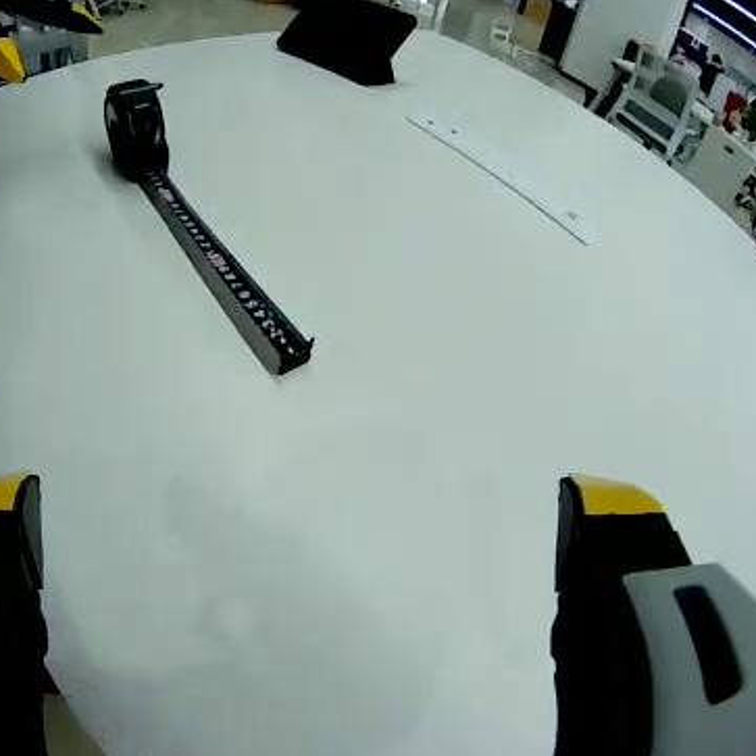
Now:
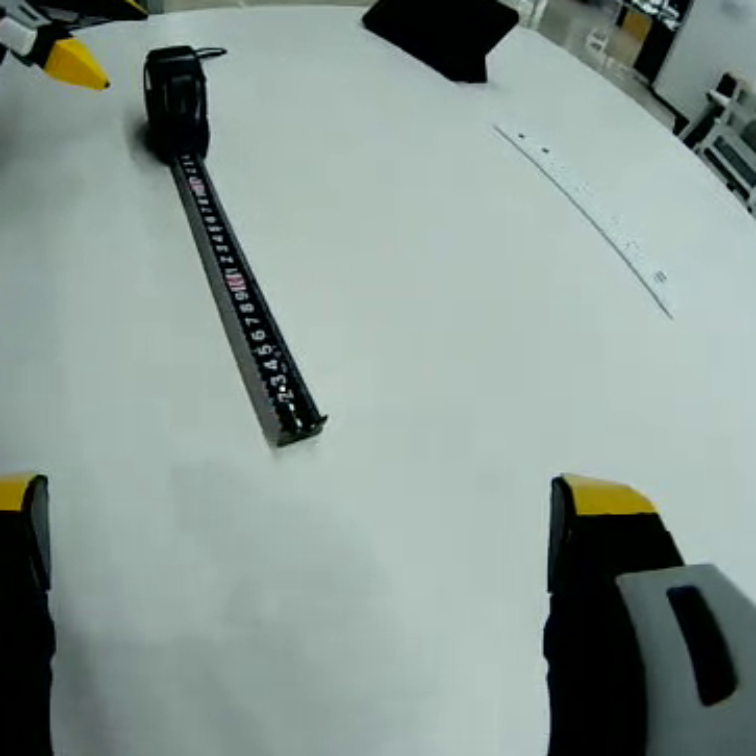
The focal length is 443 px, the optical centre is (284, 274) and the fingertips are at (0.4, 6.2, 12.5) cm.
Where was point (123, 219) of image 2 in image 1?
[104, 233]
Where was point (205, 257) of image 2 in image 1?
[186, 250]
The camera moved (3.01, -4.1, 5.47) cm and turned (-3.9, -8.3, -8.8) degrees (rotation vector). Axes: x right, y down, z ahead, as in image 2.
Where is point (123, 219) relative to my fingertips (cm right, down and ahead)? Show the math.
Same point in image 1: (104, 233)
Lens distortion: small
With the camera's turn undone = (104, 233) rotated by (3.9, 8.3, 8.8) degrees = (184, 184)
Shift in x = 184 - 123 = 61 px
Pixels from centre = 184 - 284 = -100 px
Depth = (focal length · move right - pixels from centre · move ahead) / shift = (443 · 3.01 - (-100) · 5.47) / 61 = (1333.43 - (-547)) / 61 = 1880.43 / 61 = 30.8 cm
Right of the camera ≈ -11.8 cm
Down from the camera ≈ -4.0 cm
Offset = (right, down, depth) - fingertips = (-11.8, -4.0, 30.8) - (0.4, 6.2, 12.5) = (-12.2, -10.2, 18.3) cm
Between the fingers? no
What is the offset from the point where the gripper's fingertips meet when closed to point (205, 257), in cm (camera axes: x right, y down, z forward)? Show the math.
Same point in image 1: (186, 250)
Lens distortion: small
With the camera's turn undone = (186, 250) rotated by (3.9, 8.3, 8.8) degrees = (258, 211)
Shift in x = 258 - 205 = 53 px
Pixels from centre = 258 - 284 = -26 px
Depth = (focal length · move right - pixels from centre · move ahead) / shift = (443 · 3.01 - (-26) · 5.47) / 53 = (1333.43 - (-142.22)) / 53 = 1475.65 / 53 = 27.8 cm
Right of the camera = (x - centre x) · depth / focal length = (205 - 284) · 27.8 / 443 = -5.0 cm
Down from the camera = (y - centre y) · depth / focal length = (257 - 274) · 27.8 / 443 = -1.1 cm
Offset = (right, down, depth) - fingertips = (-5.0, -1.1, 27.8) - (0.4, 6.2, 12.5) = (-5.4, -7.3, 15.3) cm
Between the fingers? no
